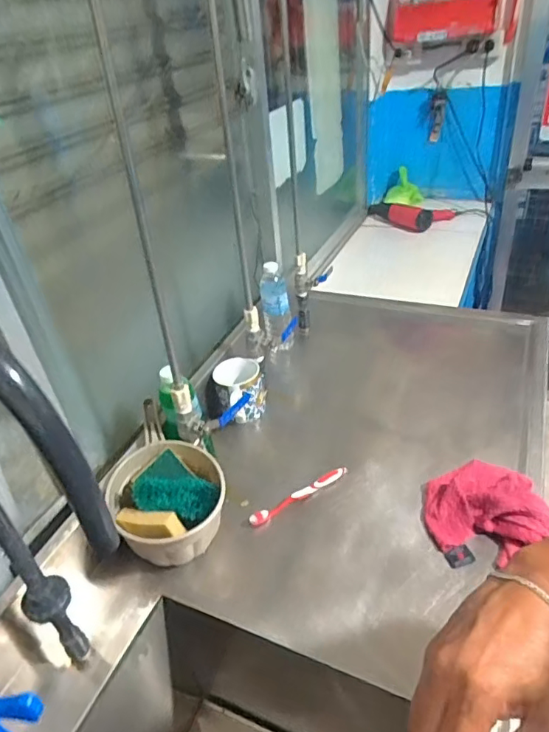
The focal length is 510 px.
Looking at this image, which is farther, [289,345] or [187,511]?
[289,345]

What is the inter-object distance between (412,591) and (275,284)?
0.66m

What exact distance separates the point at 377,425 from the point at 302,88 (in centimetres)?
148.7

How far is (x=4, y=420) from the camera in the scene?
73.2 cm

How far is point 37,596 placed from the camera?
1.842 ft

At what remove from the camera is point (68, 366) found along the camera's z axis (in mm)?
790

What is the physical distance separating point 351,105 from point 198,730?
5.612 ft

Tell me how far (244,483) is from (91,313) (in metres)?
0.43

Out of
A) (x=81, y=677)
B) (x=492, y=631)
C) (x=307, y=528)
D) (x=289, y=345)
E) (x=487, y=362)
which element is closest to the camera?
(x=492, y=631)

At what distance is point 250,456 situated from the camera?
96.7 centimetres

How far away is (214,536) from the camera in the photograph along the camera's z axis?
0.78 meters

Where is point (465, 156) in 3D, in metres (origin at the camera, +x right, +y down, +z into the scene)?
(0.704, -0.770, 1.871)

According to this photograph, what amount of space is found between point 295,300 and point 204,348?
0.26 metres

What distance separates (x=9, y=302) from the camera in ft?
2.13

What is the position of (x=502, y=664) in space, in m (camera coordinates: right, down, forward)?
(0.139, 0.182, 0.309)

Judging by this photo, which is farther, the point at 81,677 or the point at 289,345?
the point at 289,345

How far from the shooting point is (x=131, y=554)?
737 millimetres

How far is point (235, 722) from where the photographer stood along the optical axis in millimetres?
886

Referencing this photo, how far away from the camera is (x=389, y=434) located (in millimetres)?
944

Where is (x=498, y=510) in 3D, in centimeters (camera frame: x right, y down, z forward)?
(32.5, 20.9, 73.8)

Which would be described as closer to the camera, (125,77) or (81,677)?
(81,677)

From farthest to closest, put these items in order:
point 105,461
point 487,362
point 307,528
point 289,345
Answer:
point 289,345 > point 487,362 > point 105,461 > point 307,528

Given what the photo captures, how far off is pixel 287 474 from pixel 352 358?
30.1cm
